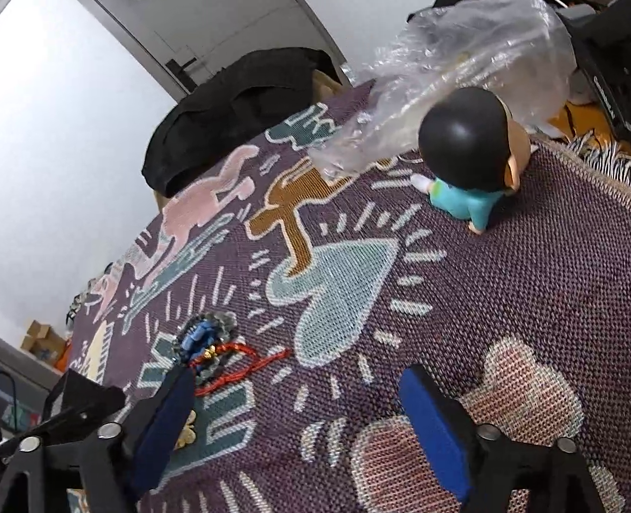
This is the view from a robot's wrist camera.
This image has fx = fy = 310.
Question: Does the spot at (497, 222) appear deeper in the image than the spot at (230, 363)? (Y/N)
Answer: N

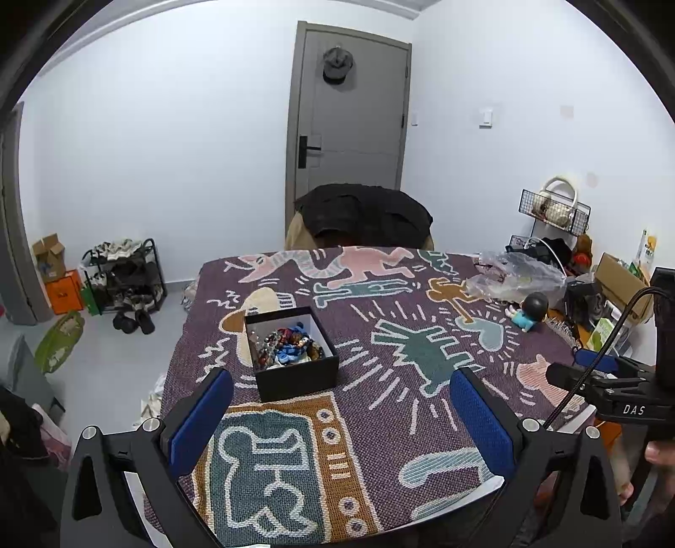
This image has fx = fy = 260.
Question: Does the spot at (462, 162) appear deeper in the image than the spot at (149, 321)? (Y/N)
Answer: N

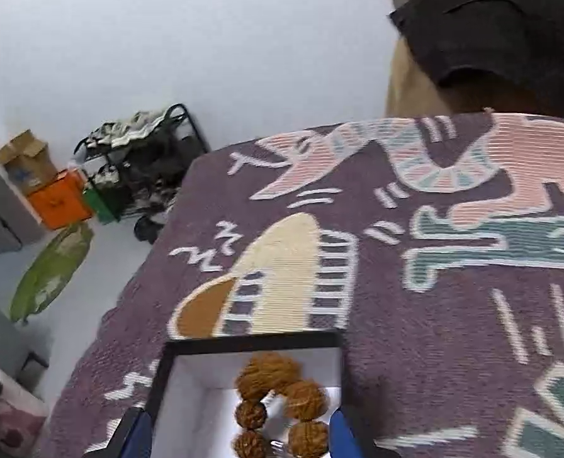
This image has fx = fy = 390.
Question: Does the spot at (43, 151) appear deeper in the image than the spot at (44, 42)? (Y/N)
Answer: Y

